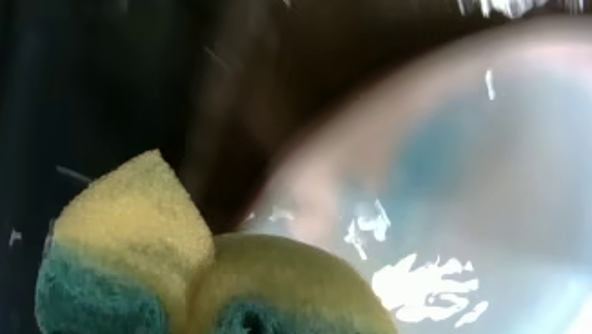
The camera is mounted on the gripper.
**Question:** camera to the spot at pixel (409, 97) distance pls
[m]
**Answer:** I'd say 0.183 m.

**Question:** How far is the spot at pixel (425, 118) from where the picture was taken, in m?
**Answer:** That's 0.188 m.

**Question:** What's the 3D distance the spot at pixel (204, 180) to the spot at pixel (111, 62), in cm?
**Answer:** 4.3 cm

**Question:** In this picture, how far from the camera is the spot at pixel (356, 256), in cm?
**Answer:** That's 20.2 cm.

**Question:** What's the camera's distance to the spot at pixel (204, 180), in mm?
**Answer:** 167 mm from the camera.

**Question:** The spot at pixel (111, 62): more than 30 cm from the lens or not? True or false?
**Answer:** False

